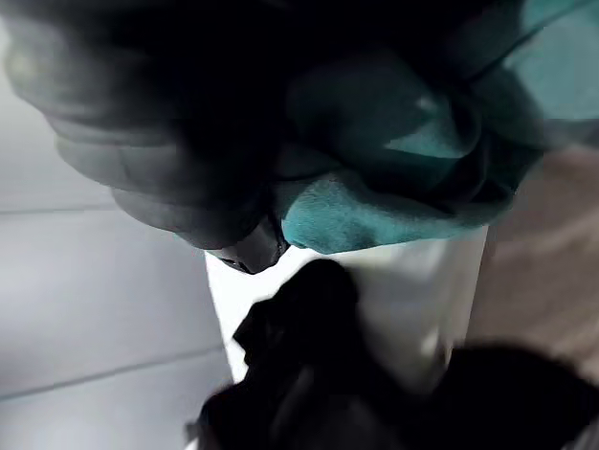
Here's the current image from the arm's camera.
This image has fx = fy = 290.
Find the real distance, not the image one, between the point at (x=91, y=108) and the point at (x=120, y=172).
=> 1.8 cm or so.
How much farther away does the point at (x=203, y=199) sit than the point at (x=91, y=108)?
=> Roughly 2.2 cm farther from the camera.
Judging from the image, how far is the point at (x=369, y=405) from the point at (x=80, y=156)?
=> ~11.4 cm
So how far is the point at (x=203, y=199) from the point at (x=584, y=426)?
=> About 15.8 cm.
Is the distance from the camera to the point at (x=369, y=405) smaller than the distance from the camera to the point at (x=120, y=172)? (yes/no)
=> No
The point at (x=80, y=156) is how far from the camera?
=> I'd say 6.6 cm.
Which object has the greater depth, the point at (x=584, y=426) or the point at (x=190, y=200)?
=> That's the point at (x=584, y=426).
